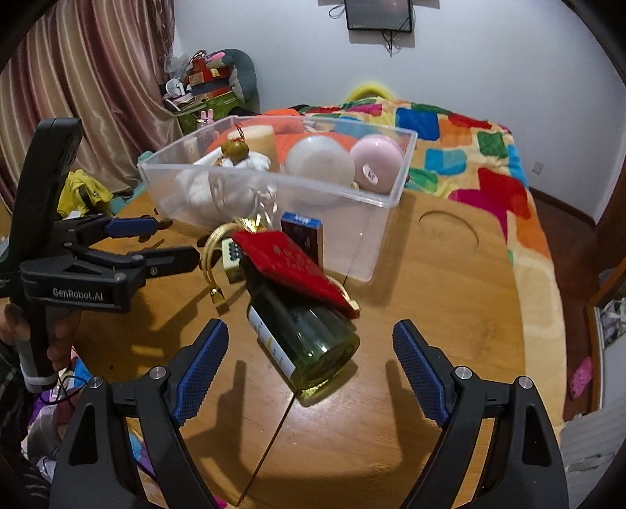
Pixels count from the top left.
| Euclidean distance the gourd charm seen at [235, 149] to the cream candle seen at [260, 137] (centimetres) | 5.8 |
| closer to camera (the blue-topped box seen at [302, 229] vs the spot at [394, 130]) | blue-topped box seen at [302, 229] |
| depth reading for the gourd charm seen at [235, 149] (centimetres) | 18.6 |
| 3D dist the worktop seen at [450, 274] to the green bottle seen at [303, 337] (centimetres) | 14.2 |
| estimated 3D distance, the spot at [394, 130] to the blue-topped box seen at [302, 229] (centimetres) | 16.8 |
